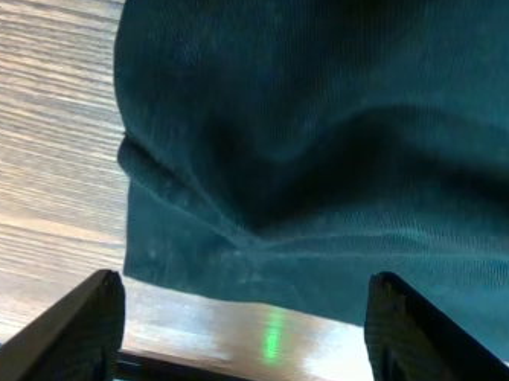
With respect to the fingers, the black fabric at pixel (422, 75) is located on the right.
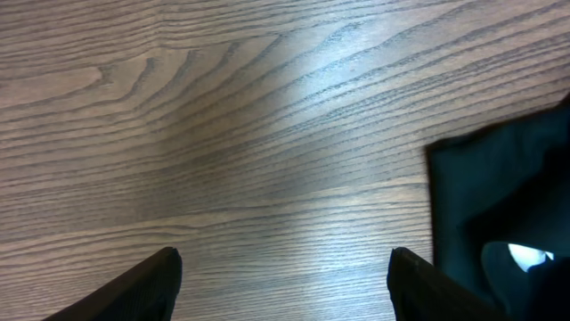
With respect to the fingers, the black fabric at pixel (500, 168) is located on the right.
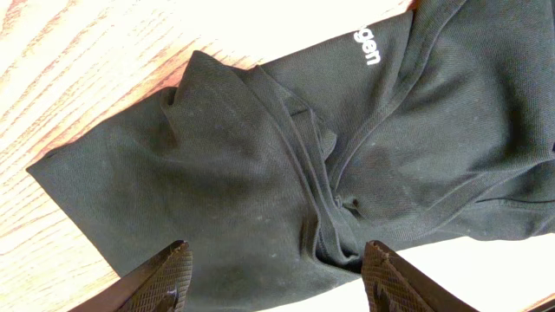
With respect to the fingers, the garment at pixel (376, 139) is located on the right.
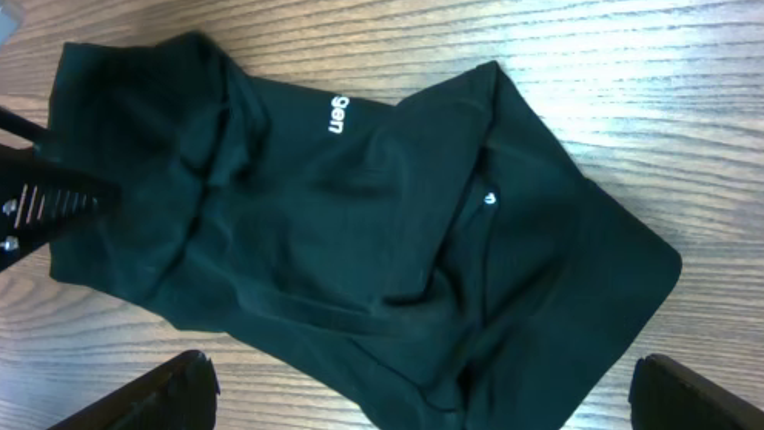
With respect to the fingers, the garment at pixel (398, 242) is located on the left.
